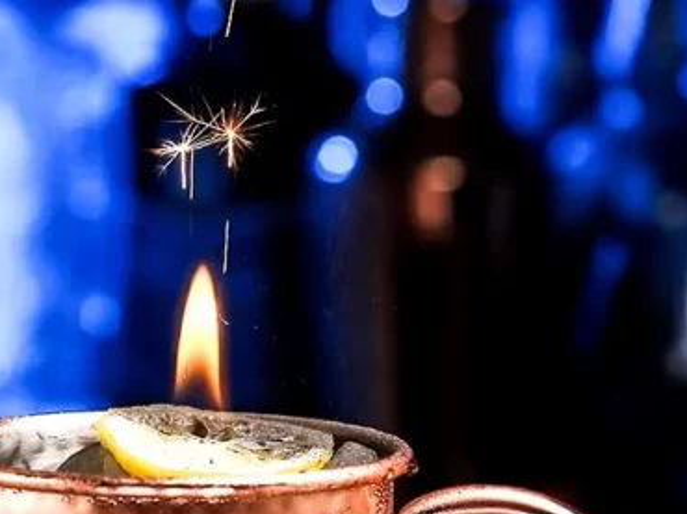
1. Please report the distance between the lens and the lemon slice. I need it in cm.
About 59.2 centimeters.
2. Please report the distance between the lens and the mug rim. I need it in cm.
About 55.5 centimeters.
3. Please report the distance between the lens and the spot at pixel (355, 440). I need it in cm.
About 61.0 centimeters.
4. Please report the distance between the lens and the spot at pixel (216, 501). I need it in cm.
About 55.7 centimeters.
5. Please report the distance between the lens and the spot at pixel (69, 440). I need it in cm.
About 61.9 centimeters.
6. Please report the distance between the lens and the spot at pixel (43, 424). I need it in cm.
About 61.6 centimeters.
